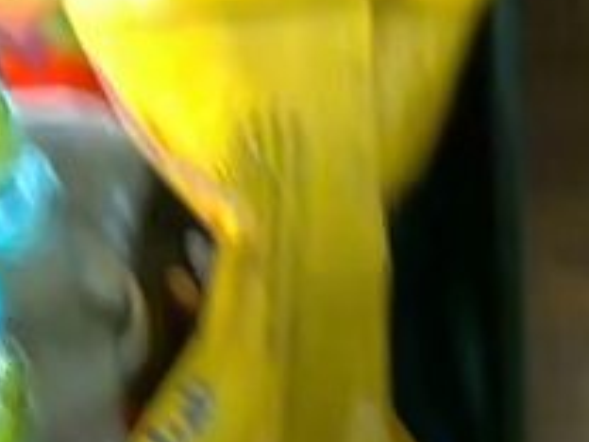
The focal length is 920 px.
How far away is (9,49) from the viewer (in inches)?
5.47

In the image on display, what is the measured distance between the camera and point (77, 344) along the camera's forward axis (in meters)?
0.136

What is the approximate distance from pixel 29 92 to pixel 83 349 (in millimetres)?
39

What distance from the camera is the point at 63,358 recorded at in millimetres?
135

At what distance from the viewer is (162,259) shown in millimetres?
142

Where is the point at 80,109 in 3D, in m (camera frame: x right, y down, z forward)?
(-0.032, -0.017, 0.138)

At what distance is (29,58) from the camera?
0.139 meters

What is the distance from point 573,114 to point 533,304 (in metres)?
0.046

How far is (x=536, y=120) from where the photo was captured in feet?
0.703

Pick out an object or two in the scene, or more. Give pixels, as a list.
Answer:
- yellow packet (276, 154)

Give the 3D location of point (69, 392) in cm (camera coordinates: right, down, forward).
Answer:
(-3.3, 2.5, 13.4)

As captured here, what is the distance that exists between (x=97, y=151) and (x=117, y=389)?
0.035 metres

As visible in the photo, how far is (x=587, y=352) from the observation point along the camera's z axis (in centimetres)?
20.4

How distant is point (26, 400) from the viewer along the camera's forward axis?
13.3 cm
